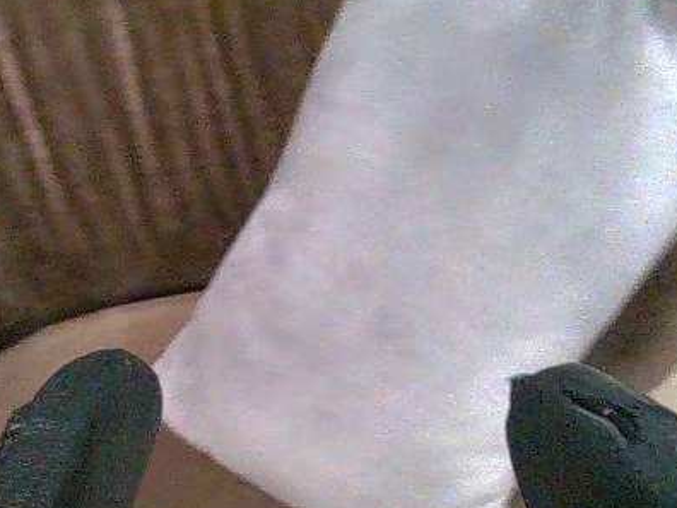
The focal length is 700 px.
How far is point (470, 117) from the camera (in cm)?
38.5
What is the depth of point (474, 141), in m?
0.386
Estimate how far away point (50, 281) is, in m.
0.687
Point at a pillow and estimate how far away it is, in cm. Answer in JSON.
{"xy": [529, 103], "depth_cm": 37.4}
